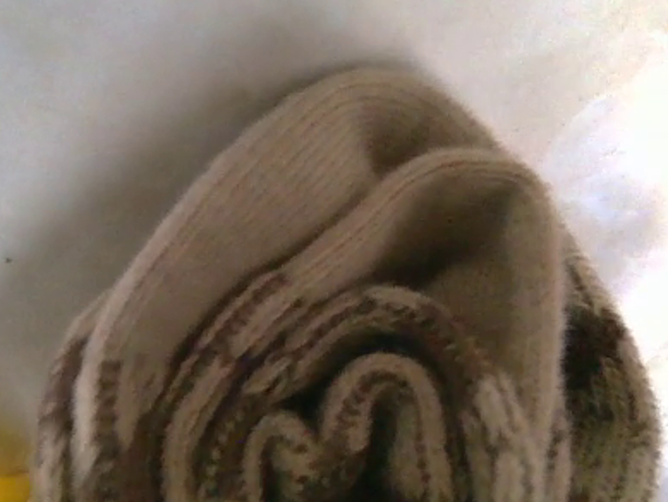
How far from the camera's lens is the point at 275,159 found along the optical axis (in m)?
0.062

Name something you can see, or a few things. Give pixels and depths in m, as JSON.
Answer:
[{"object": "brown-and-beige argyle sock", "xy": [349, 425], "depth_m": 0.065}]

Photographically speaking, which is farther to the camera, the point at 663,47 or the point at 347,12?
the point at 663,47

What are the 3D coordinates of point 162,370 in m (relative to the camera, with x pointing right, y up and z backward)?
(-0.015, -0.011, -0.059)

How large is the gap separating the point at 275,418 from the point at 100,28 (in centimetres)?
3.8

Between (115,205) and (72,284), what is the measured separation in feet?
0.033

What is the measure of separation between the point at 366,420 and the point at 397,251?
1.8 centimetres

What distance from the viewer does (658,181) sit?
0.130 m

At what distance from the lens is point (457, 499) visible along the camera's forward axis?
64 mm

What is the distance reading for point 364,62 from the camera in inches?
2.67

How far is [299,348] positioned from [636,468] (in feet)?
0.122

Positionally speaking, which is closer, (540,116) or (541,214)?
(541,214)

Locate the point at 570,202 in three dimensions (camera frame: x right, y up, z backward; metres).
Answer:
(0.038, 0.008, -0.116)

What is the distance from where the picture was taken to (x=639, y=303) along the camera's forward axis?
181mm

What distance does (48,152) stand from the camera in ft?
0.176

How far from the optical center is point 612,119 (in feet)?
0.341

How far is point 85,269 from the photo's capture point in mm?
65
